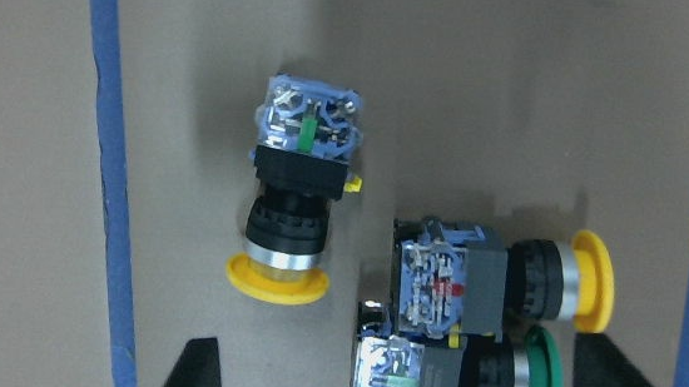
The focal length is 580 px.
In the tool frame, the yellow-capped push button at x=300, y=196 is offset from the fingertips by 1.2 in left, 1.3 in up and 1.9 in forward.
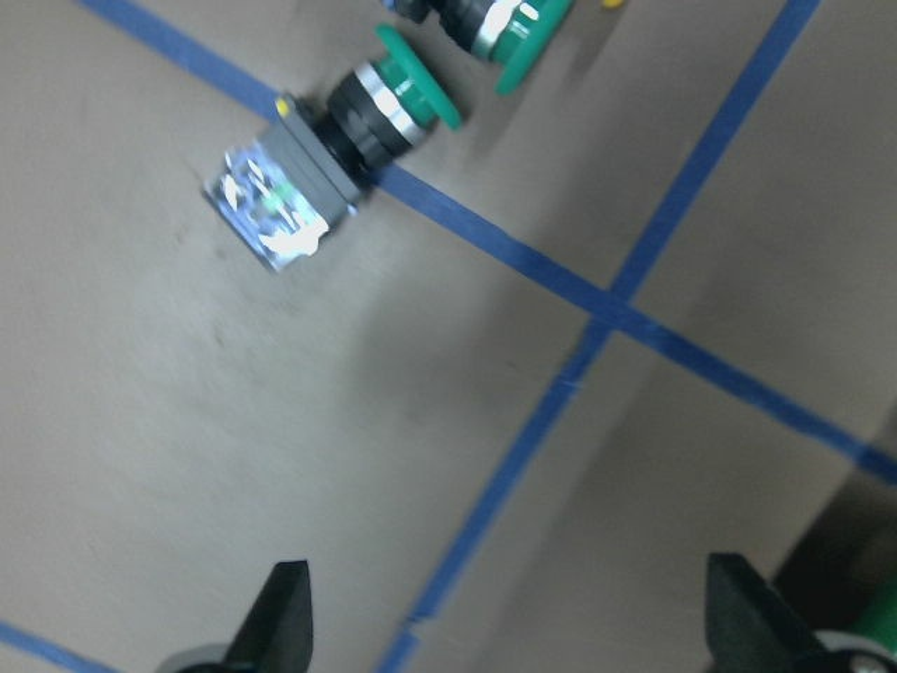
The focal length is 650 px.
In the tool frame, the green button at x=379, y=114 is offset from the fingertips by 1.4 in left, 4.9 in up and 2.6 in forward.
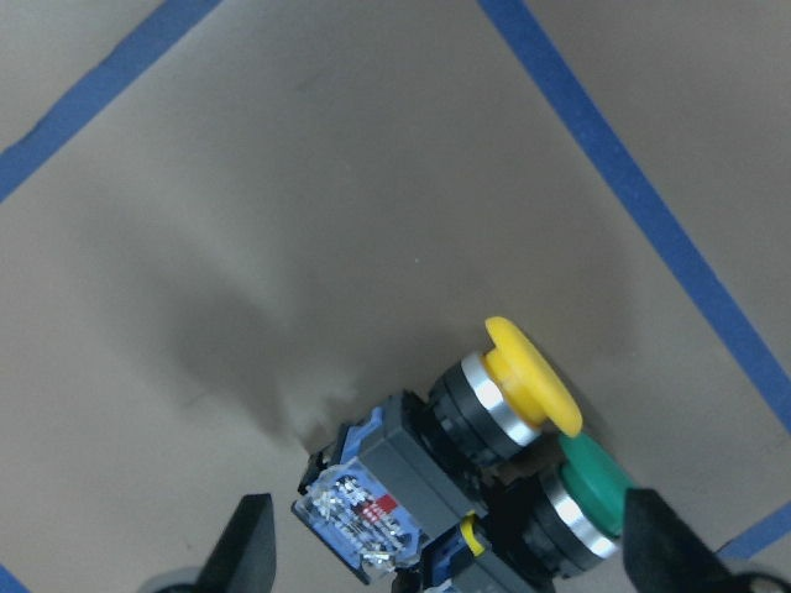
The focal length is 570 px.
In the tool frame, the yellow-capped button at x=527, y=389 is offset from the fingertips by 0.9 in right, 1.3 in up and 0.0 in back.
